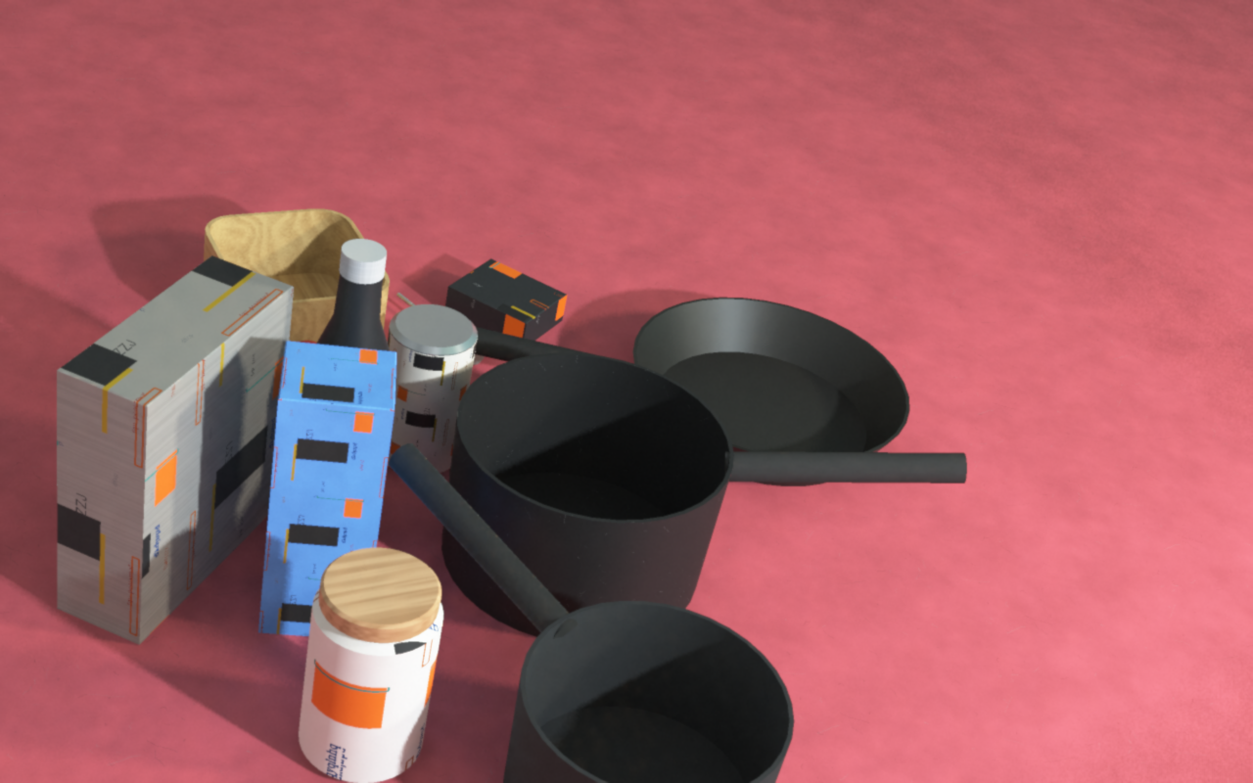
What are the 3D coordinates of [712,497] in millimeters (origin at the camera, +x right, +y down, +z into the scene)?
(59, 73, 1203)

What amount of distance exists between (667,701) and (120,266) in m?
0.658

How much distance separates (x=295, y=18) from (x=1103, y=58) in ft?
3.574

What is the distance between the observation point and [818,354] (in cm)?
156.7

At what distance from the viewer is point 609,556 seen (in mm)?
1178

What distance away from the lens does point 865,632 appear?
1.294m

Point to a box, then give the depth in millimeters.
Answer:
[506, 300], 1524 millimeters

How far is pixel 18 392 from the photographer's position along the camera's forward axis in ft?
4.406

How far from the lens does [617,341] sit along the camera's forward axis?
155.9 cm

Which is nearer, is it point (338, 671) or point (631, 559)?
point (338, 671)

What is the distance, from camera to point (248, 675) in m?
1.145

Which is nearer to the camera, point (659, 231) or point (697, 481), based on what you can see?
point (697, 481)

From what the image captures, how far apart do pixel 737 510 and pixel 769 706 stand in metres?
0.301

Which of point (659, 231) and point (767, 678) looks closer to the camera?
point (767, 678)

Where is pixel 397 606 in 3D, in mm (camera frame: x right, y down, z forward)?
(-135, 127, 1027)

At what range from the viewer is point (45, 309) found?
143.9 cm

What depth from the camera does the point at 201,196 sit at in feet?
5.357

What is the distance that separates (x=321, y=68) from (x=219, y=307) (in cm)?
82.1
